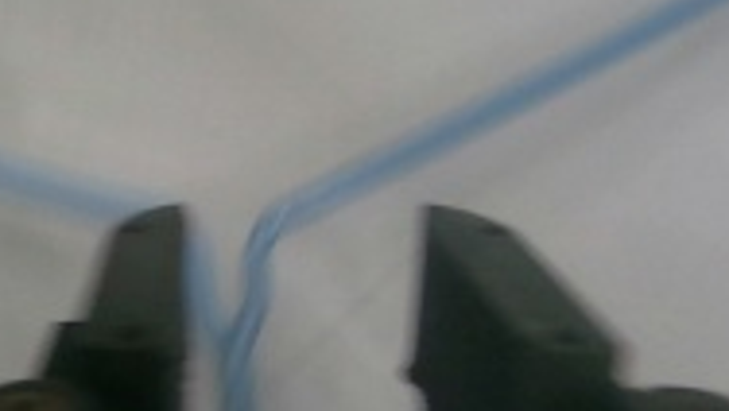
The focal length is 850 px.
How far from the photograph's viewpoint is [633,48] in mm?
186

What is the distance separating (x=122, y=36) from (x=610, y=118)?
10.4 cm

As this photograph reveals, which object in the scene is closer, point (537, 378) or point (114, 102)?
point (537, 378)

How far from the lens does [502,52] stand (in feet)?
0.603

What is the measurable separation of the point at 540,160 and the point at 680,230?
0.030 meters

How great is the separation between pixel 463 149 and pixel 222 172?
0.050m

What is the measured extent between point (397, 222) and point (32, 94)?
3.25 inches

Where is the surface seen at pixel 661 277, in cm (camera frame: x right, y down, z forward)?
(5.7, 1.4, 17.7)

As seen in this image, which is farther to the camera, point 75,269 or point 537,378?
point 75,269

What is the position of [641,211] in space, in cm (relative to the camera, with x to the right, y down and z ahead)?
(5.4, 0.1, 17.9)

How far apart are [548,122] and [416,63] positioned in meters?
0.029

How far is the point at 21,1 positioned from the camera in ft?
0.587

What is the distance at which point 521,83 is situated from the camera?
0.600 ft

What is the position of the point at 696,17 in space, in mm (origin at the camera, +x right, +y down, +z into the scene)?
(67, -39, 188)

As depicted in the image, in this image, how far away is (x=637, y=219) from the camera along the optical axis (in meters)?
0.179

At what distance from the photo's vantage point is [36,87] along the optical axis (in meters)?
0.175

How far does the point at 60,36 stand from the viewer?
0.178 m

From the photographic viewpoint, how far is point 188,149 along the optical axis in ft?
0.574

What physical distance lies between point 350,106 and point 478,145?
2.7 centimetres

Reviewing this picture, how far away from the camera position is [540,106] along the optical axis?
0.182 meters
